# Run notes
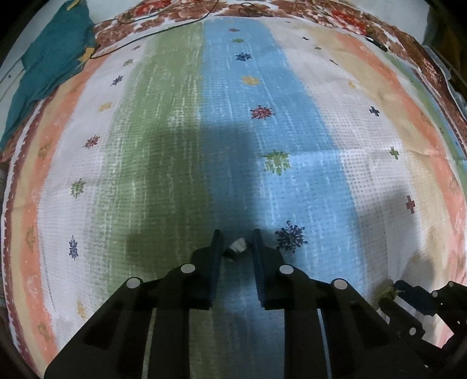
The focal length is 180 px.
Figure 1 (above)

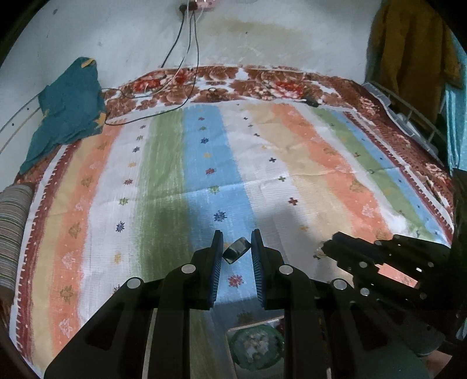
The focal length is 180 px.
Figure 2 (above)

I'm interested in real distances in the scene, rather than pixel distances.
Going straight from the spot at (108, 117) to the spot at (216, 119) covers 470 mm.
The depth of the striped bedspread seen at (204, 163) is 397 mm.
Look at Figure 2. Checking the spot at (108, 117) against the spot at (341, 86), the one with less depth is the spot at (108, 117).
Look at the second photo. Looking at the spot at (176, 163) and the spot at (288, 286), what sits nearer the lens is the spot at (288, 286).
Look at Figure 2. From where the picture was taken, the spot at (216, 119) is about 525 mm away.
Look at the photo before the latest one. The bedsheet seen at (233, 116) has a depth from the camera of 154 mm.
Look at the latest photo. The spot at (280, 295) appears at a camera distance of 65 mm.
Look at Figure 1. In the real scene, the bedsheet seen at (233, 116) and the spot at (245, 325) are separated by 170 mm, point to point.
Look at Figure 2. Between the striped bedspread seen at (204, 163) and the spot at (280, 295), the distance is 361 mm.
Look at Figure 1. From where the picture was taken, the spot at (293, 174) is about 133 mm away.
